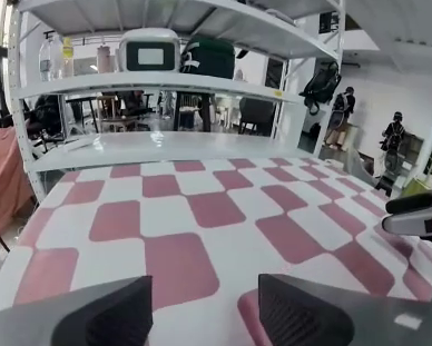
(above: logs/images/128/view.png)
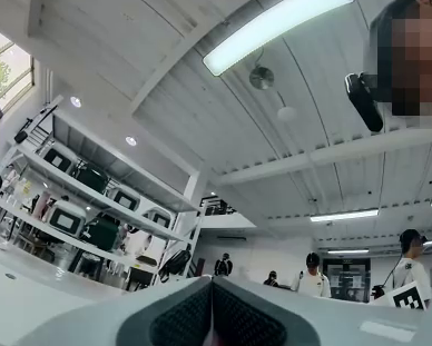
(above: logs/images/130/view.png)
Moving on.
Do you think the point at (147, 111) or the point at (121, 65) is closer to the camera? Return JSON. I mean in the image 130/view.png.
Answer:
{"estimate": "point at (121, 65)"}
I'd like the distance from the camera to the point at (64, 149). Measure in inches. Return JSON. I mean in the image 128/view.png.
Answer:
{"estimate_in": 30.6}
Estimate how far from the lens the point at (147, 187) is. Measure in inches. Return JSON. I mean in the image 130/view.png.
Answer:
{"estimate_in": 75.9}
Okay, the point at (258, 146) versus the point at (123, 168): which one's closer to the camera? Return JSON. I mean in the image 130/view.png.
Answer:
{"estimate": "point at (123, 168)"}
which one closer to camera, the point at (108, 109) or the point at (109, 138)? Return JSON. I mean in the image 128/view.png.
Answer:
{"estimate": "point at (109, 138)"}
